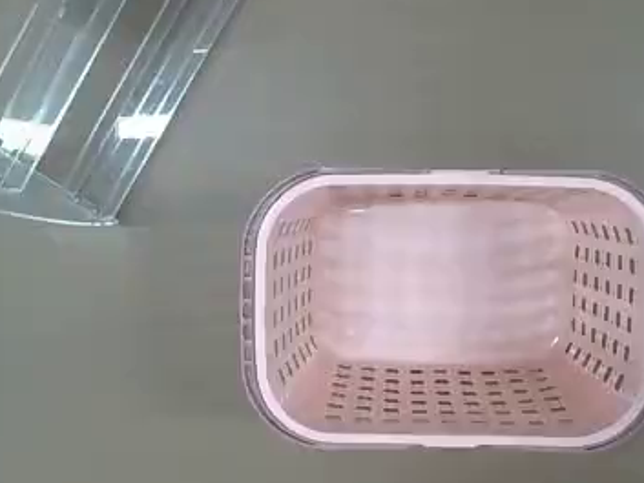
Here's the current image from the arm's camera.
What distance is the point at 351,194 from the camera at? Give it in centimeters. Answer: Somewhere near 53.3 centimeters.
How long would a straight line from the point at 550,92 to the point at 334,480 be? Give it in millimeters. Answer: Roughly 423 millimeters in a straight line.
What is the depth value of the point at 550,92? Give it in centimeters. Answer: Approximately 63.7 centimeters.
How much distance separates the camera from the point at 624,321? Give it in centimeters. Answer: Its depth is about 51.2 centimeters.
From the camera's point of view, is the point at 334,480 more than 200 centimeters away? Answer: no
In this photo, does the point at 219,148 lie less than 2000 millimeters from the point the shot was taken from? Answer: yes
